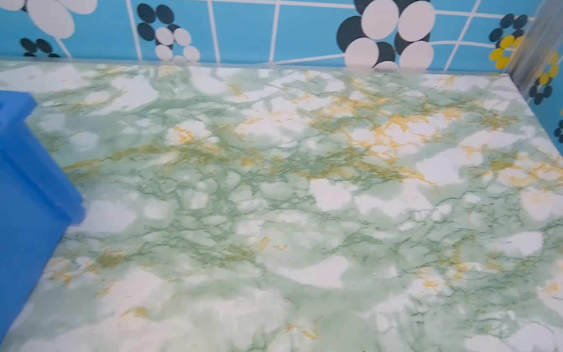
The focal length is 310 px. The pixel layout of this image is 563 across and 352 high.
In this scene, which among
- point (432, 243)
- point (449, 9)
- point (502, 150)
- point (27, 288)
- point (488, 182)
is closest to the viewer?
point (27, 288)

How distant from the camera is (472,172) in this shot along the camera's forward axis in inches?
14.29

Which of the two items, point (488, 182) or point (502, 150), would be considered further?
point (502, 150)

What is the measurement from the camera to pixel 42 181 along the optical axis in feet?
0.876

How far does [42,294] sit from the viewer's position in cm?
27.0

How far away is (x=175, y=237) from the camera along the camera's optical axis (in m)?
0.305

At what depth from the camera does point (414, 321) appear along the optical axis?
257 mm

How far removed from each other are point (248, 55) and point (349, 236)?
329 millimetres

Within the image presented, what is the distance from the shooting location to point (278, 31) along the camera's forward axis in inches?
19.02

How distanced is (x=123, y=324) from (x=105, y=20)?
40.7 cm

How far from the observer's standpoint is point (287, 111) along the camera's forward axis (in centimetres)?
42.3

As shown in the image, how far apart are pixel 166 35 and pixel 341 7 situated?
0.856 feet

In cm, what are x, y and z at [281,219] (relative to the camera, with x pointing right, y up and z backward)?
(0.3, -4.2, -31.9)

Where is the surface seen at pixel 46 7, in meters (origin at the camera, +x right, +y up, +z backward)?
(-0.318, 0.213, -0.464)

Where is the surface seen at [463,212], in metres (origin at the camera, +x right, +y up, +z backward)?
(0.201, -0.038, -0.327)

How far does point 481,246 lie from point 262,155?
0.254 m

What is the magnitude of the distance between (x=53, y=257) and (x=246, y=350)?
0.629 ft

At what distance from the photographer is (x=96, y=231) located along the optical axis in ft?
1.007

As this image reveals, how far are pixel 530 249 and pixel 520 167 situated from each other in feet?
0.375

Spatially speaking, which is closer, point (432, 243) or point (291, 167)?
point (432, 243)

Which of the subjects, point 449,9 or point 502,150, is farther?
point 449,9

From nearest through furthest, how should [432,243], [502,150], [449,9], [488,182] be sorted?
[432,243], [488,182], [502,150], [449,9]

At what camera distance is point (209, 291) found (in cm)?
27.3
